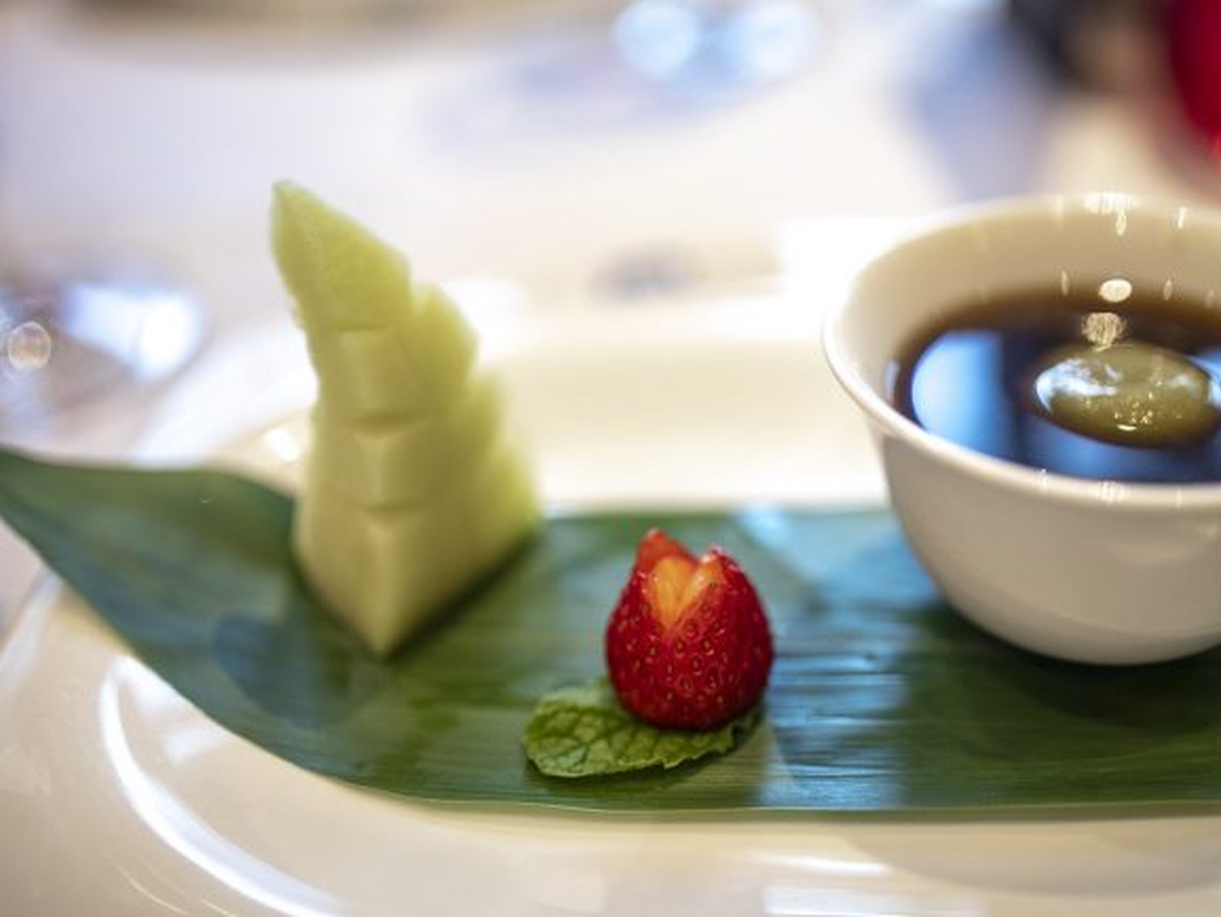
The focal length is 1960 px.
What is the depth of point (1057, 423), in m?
0.298
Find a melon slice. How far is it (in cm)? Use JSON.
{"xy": [391, 432], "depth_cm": 31.2}
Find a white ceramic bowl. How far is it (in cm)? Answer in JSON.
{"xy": [1124, 529], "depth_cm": 26.6}
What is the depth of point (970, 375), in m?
0.311
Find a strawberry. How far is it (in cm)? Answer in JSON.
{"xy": [687, 639], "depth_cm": 28.6}
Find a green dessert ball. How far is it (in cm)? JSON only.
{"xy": [1129, 394], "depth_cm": 29.9}
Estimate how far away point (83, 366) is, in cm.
39.3
